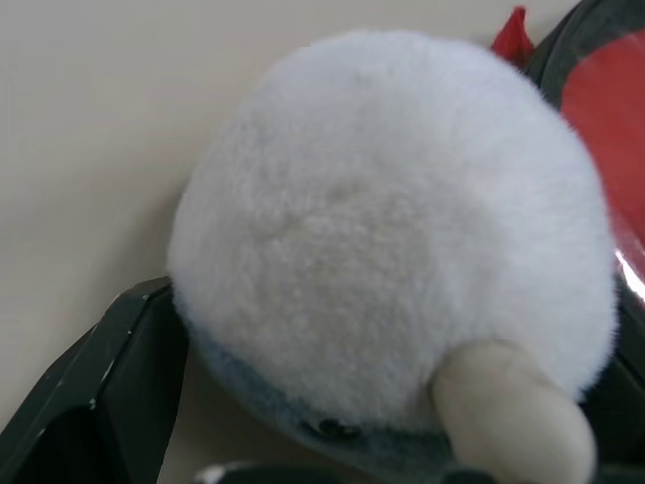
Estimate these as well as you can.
Q: How far does the camera sit from the spot at (184, 281)? Answer in cm.
A: 7.1
Q: the spot at (396, 59) further than 10 cm from cam
A: No
Q: Quick one: depth of the fluffy ball located at (389, 259)? Answer in cm.
A: 5.7
Q: From the viewpoint of this shot, is the spot at (401, 48) under 10 cm away?
A: Yes
Q: How far from the camera would you say the spot at (246, 111) is? Answer in cm.
A: 7.3
Q: Depth to the spot at (320, 444), please. Answer in cm.
A: 7.0
